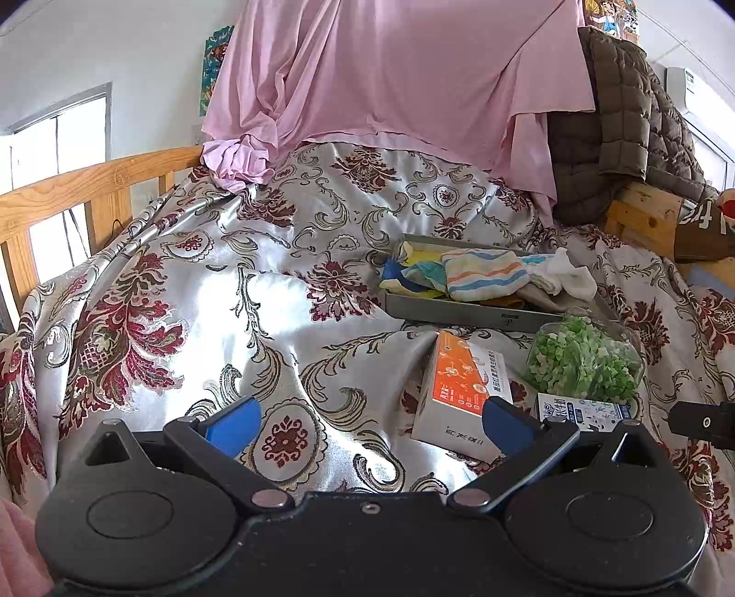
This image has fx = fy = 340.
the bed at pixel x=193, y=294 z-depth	0.283 m
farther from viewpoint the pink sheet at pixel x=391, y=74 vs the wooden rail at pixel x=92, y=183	the pink sheet
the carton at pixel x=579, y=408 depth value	0.285 m
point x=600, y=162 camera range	0.670 m
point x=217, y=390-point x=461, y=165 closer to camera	point x=217, y=390
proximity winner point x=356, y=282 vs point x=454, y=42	point x=356, y=282
